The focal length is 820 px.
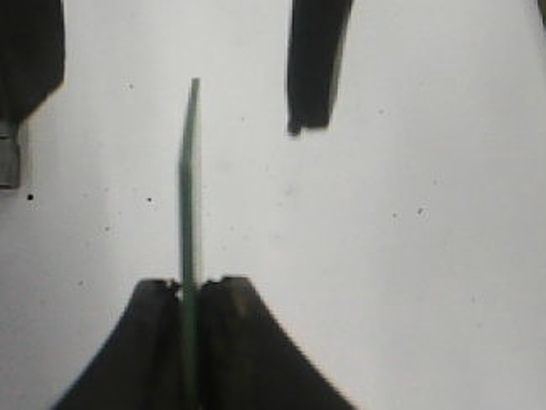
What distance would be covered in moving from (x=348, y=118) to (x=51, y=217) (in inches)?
4.87

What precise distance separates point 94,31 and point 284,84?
8.2 cm

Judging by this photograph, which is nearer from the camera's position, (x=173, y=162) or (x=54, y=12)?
(x=54, y=12)

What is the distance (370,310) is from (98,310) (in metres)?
0.103

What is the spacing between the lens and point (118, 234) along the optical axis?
1.047 feet

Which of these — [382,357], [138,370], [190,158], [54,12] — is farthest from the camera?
[382,357]

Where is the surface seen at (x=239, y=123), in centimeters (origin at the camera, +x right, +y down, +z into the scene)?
(-1.3, -3.2, 32.7)

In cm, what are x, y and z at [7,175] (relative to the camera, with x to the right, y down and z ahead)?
(-10.2, -1.1, 31.0)

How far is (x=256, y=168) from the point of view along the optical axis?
1.064ft

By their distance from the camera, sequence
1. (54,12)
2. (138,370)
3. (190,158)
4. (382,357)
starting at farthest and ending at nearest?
(382,357) > (190,158) > (54,12) > (138,370)

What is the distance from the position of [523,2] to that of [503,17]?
10 mm

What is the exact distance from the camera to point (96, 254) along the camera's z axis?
0.317 metres

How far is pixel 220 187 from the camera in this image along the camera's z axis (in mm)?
323

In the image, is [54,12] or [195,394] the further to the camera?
[54,12]

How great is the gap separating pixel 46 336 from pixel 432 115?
0.565ft

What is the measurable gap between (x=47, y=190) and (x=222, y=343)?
23.5cm

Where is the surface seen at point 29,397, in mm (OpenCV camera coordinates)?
(-91, 72, 309)

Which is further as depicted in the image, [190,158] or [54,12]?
[190,158]

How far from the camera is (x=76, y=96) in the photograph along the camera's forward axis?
328mm

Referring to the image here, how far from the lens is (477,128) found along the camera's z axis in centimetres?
32.7

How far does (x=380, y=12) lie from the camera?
335 millimetres

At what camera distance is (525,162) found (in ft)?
1.068

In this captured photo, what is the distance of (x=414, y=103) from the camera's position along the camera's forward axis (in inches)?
12.96
